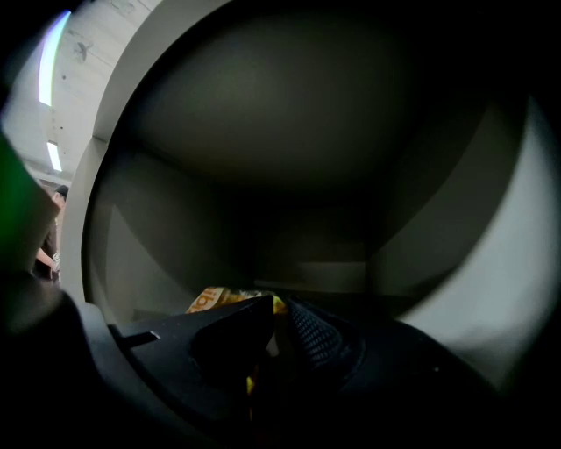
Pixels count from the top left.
Q: Identify whichever of the point at 288,271 and the point at 344,166 lies farther from the camera.
1) the point at 288,271 2) the point at 344,166
A: 1
Q: Identify whichever of the point at 293,180 and the point at 319,162 lies farther from the camera.
1) the point at 293,180 2) the point at 319,162
A: 1
Q: Identify whichever of the point at 308,295 and the point at 160,264 lies farther from the camera.
1) the point at 160,264 2) the point at 308,295
A: 2
Q: i need the depth for the point at 205,233
1) 71.3 cm 2) 40.1 cm 3) 126.9 cm 4) 22.5 cm
A: 4
Q: Let me check the distance from the point at 344,166 to the point at 293,180.
1) 12.5 cm 2) 6.0 cm 3) 4.1 cm 4) 8.6 cm
A: 4
